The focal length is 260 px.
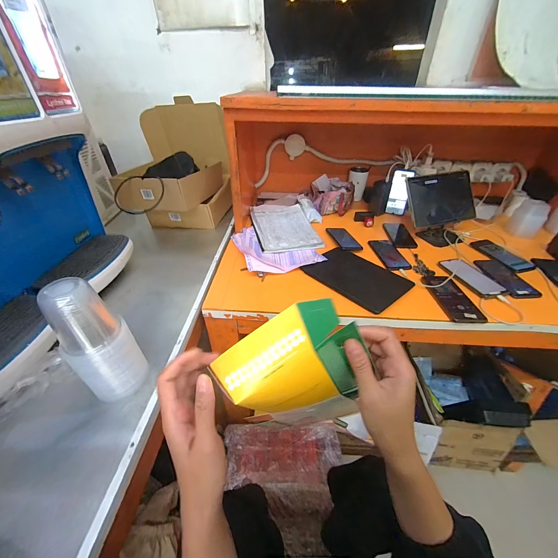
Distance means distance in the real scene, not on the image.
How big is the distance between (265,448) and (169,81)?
136.1cm

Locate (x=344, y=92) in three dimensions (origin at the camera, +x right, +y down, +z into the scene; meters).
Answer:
(0.176, -0.497, 0.697)

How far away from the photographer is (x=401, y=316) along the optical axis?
61.4 cm

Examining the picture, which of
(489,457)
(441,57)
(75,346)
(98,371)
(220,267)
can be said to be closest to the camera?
(75,346)

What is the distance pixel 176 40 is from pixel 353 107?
729mm

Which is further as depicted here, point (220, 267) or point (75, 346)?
point (220, 267)

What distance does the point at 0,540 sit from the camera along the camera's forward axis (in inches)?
12.21

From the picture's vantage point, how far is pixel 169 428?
0.23m

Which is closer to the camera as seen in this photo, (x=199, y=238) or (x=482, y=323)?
(x=482, y=323)

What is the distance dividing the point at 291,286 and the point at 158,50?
1.00 m

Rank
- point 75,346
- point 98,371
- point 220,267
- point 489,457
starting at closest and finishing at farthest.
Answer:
point 75,346, point 98,371, point 220,267, point 489,457

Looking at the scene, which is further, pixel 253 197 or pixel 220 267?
pixel 253 197

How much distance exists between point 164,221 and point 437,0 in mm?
1253

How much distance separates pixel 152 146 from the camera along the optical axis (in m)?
1.05

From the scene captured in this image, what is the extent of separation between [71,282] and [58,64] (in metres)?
0.48

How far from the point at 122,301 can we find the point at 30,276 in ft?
0.63

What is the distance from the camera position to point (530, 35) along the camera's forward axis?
2.868 feet

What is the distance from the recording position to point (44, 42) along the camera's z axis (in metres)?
0.49

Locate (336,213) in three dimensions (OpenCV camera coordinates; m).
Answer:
(0.233, -0.266, 1.059)

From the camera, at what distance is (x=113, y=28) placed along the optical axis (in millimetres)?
915

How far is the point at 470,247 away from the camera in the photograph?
2.728ft

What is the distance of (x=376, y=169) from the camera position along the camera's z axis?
1.13 meters

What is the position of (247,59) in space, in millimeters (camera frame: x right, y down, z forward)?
(-117, -811, 965)
